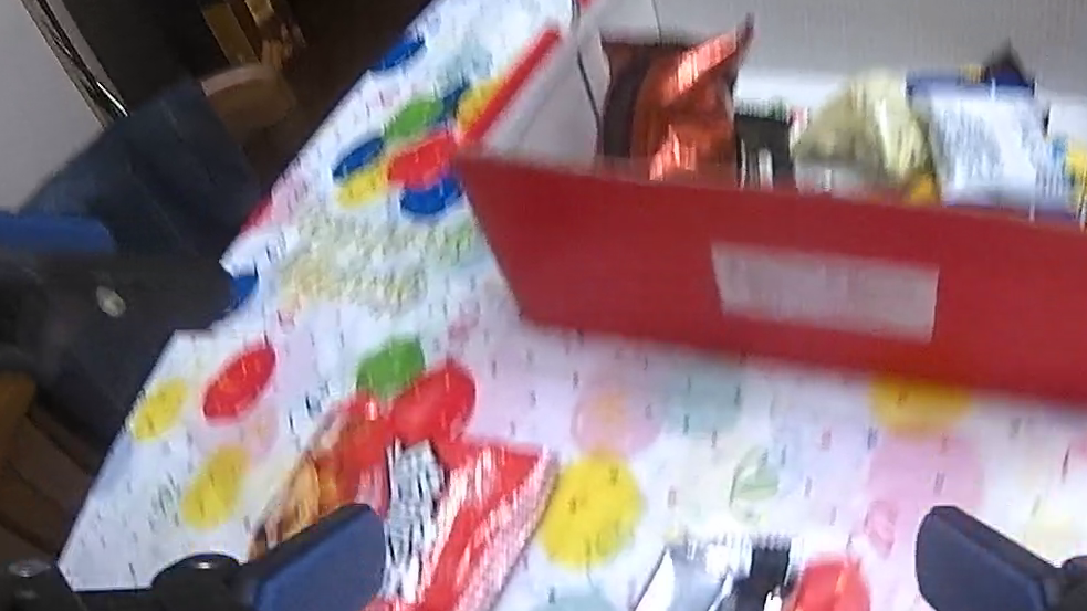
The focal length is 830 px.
How far is the white label at (853, 294) away from the box at (939, 294)? No need to be exact.
Answer: about 3 cm
